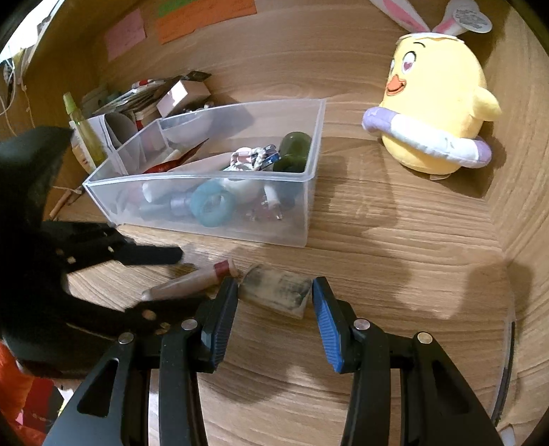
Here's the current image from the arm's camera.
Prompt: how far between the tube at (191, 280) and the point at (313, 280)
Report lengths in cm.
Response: Just about 8.9 cm.

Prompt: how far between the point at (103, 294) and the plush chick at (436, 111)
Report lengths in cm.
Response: Just about 37.4 cm.

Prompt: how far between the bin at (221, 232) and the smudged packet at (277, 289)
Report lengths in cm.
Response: Just about 9.0 cm.

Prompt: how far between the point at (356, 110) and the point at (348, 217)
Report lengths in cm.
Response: Just about 22.4 cm.

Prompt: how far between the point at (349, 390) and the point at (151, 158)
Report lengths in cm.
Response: Just about 36.5 cm.

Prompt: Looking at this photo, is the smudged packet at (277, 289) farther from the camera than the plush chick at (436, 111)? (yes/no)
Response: no

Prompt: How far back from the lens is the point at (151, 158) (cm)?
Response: The depth is 28.8 cm.

